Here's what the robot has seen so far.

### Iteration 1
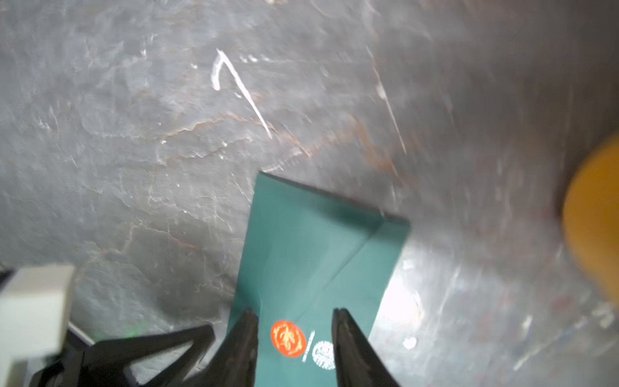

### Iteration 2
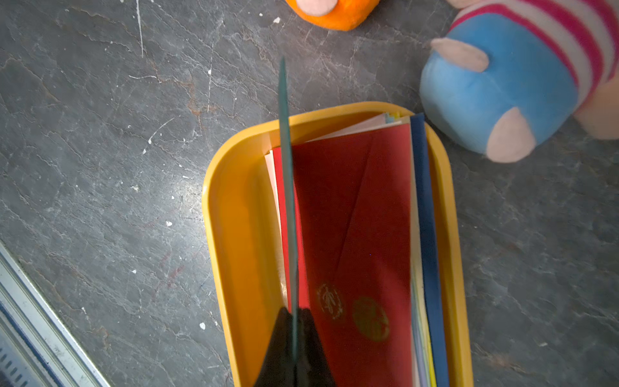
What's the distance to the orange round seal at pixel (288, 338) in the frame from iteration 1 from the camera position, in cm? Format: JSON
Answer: {"value_cm": 17.3}
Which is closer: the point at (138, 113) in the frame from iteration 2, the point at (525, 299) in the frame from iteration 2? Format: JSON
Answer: {"value": "point at (525, 299) in the frame from iteration 2"}
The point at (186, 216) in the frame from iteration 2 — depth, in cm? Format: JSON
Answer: {"value_cm": 22.8}
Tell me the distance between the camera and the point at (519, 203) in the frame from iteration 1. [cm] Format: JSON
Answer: {"value_cm": 11.4}
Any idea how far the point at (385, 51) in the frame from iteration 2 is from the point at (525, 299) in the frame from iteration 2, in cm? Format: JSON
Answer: {"value_cm": 23.3}
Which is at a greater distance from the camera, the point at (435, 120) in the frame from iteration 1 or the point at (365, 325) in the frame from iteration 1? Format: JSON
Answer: {"value": "point at (365, 325) in the frame from iteration 1"}
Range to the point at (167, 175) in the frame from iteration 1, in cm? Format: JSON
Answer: {"value_cm": 18.7}
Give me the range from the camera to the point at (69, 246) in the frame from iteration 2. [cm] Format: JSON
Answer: {"value_cm": 25.7}
